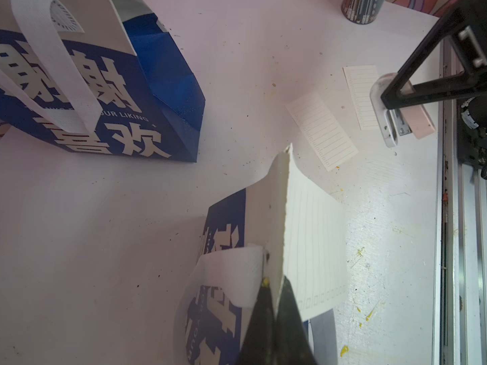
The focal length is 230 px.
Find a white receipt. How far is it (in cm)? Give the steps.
Location: (332, 145)
Edge pixels: (300, 98), (343, 161)
Apparent size = √((343 − 300)² + (161 − 98)²) = 76 px
True size ≈ 13.7 cm
Distance = focal length × true size ÷ apparent size = 230 × 13.7 ÷ 76 = 41.5 cm
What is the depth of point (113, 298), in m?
0.298
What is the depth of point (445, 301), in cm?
32.7
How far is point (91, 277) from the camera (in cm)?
30.4
